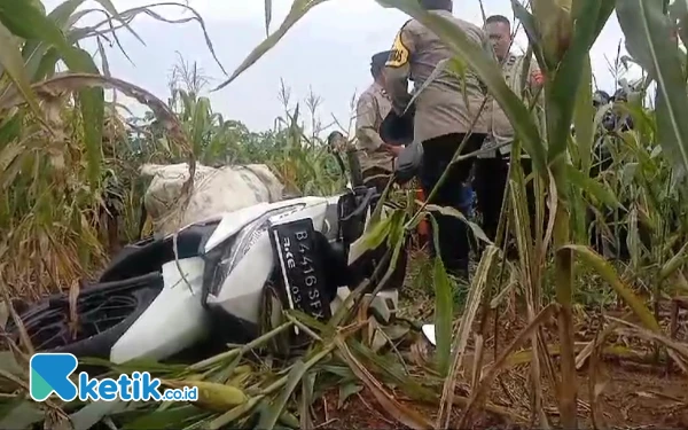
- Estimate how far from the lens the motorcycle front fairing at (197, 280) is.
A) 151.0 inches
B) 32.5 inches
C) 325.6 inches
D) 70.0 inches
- A
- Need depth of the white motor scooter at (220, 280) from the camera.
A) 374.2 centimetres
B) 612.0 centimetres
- A
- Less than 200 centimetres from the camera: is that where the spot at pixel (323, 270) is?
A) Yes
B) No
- B
